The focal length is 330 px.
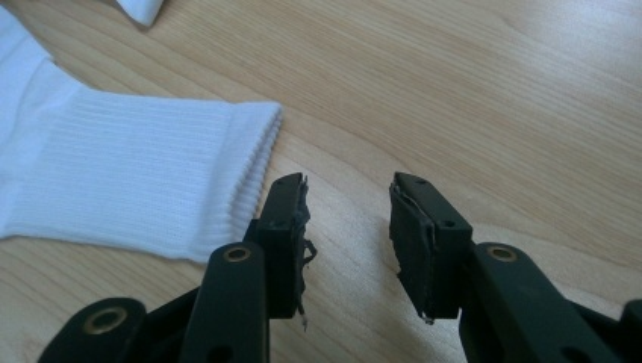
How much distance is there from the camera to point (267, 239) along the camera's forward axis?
0.237 ft

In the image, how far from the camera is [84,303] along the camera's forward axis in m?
0.12

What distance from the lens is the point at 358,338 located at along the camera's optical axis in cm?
11.1

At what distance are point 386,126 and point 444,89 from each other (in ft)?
0.11

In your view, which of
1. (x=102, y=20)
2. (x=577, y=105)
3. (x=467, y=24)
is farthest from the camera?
(x=102, y=20)

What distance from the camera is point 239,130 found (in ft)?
0.46

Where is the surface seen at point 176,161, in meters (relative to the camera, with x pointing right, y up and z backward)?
(-0.063, 0.009, -0.143)

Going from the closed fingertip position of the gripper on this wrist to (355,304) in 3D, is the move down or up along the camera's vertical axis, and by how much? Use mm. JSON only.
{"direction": "down", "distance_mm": 37}

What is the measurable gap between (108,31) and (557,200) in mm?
237

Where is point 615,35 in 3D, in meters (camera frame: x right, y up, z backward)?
(0.139, 0.069, -0.155)

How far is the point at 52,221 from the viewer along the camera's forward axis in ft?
0.45

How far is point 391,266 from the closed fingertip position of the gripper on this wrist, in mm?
31

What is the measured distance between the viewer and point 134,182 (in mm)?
141

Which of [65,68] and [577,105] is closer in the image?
[577,105]

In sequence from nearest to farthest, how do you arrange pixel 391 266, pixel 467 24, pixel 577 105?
pixel 391 266
pixel 577 105
pixel 467 24

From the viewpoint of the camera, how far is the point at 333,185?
0.13 m

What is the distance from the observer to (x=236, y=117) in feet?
0.47

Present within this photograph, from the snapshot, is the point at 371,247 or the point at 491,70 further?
the point at 491,70

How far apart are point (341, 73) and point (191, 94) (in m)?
0.07

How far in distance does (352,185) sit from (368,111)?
0.04 meters

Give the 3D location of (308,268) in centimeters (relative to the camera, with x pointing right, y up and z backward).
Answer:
(-0.5, -3.2, -12.1)

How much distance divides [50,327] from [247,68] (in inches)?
5.26

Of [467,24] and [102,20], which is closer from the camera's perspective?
[467,24]

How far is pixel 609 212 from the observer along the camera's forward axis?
0.12 m

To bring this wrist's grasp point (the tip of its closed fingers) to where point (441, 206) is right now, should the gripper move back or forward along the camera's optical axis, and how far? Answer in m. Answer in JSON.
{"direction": "back", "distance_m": 0.034}

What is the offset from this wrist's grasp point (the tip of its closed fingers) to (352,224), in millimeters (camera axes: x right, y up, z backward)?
(3, -10, -14)

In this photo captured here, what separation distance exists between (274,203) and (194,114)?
90 millimetres
